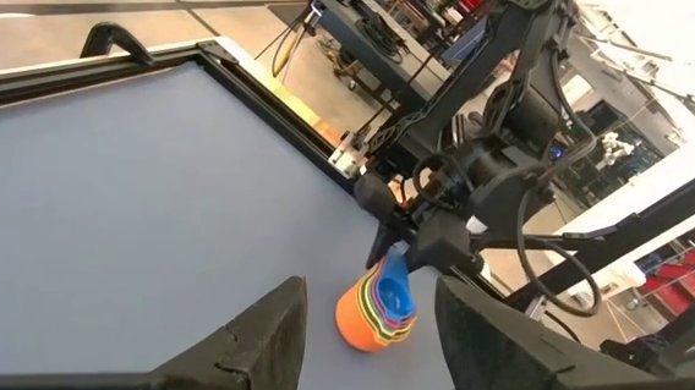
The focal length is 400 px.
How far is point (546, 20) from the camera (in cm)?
46.9
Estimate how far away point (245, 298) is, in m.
0.422
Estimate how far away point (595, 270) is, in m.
0.656
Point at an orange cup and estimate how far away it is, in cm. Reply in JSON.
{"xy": [359, 335], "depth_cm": 45.6}
